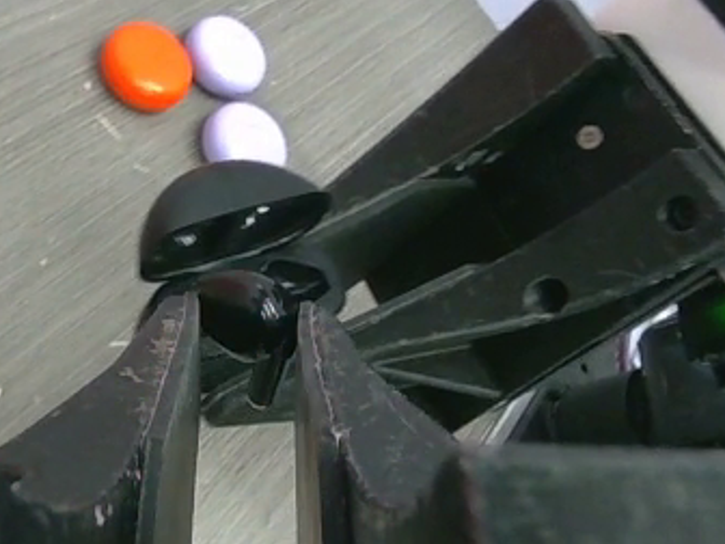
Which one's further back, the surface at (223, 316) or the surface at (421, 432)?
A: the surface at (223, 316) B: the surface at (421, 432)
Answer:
A: the surface at (223, 316)
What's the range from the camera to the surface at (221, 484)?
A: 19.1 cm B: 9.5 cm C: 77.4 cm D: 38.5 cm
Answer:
D: 38.5 cm
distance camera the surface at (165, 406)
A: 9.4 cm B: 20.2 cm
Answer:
A: 9.4 cm
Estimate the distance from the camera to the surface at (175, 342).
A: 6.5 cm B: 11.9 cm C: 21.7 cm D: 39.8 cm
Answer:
B: 11.9 cm
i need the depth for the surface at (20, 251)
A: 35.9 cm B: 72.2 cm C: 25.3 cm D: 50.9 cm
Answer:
A: 35.9 cm
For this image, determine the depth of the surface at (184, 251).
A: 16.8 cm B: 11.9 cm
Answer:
A: 16.8 cm
